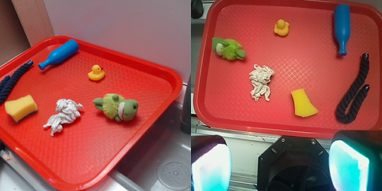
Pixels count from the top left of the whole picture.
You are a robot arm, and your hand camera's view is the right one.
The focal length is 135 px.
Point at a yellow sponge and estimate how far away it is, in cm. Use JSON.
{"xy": [303, 103], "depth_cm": 25.4}
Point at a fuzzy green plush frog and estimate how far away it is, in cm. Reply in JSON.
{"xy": [228, 49], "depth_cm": 26.1}
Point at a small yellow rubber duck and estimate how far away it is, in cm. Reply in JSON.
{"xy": [281, 28], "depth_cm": 27.8}
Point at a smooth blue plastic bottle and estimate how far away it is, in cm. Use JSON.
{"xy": [342, 28], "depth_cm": 26.6}
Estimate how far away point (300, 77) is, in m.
0.288
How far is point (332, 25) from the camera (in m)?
0.296
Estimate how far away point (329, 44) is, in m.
0.292
